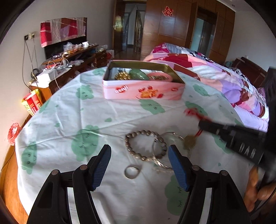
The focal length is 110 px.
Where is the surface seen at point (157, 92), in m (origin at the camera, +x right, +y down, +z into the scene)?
(0.042, -0.060, 0.237)

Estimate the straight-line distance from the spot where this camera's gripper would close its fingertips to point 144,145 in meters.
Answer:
0.032

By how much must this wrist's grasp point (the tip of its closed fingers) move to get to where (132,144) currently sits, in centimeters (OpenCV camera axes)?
(-1.0, 0.5, 3.0)

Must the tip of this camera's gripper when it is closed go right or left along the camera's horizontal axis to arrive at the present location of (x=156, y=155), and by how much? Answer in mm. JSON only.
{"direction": "right", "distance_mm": 27}

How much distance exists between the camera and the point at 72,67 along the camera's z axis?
0.944 meters

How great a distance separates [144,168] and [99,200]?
0.076m

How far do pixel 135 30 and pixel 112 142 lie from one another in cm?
434.5

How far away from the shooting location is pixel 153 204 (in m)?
0.098

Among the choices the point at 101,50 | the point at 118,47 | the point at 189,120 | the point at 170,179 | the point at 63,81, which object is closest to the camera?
the point at 170,179

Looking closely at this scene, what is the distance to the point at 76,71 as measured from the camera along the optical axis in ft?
3.676

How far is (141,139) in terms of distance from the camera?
0.551 feet

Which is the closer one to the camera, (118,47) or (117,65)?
(117,65)

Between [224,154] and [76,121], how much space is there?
0.294 metres

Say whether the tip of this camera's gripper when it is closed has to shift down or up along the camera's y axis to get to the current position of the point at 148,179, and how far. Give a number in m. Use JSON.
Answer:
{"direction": "down", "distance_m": 0.045}

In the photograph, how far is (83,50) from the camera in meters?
1.003

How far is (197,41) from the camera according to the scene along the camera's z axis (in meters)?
2.431

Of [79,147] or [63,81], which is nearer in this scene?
[79,147]

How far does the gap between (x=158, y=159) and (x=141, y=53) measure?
319.1cm

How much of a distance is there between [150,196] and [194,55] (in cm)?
142.5

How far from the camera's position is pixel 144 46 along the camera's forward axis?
2486 millimetres

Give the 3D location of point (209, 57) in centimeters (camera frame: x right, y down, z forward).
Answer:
(193.1, -169.7, 205.4)

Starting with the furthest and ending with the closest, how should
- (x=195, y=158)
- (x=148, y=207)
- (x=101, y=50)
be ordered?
(x=101, y=50)
(x=195, y=158)
(x=148, y=207)

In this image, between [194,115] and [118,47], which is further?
[118,47]

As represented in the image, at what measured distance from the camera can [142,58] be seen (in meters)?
2.656

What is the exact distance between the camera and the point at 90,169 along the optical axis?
0.231ft

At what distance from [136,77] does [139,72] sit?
0.061ft

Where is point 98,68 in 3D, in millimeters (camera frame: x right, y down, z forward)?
(-148, -183, 337)
